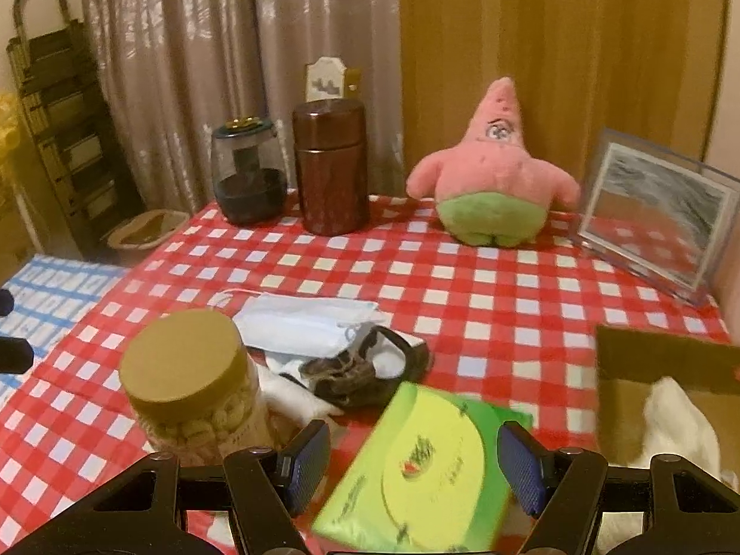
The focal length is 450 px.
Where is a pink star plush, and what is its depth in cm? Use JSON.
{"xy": [493, 173], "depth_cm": 54.7}
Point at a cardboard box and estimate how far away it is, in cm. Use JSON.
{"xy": [684, 355], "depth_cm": 37.0}
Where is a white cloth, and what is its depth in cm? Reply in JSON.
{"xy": [684, 436], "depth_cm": 25.3}
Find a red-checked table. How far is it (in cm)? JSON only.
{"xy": [475, 299], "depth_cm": 52.5}
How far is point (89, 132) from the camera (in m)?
1.66
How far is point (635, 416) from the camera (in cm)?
36.9
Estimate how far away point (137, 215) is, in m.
2.02
